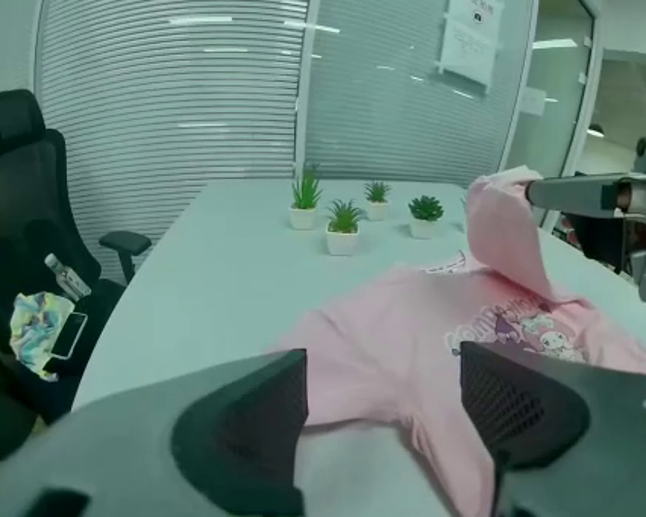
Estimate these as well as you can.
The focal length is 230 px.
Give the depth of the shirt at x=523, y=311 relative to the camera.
248 mm
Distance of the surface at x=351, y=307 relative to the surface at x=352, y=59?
847 mm
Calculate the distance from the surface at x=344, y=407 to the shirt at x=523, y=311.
282 mm
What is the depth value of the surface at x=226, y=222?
491 mm
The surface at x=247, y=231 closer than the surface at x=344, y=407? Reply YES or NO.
NO
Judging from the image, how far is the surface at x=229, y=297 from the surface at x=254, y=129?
664 mm
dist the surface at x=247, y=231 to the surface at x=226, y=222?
72 mm
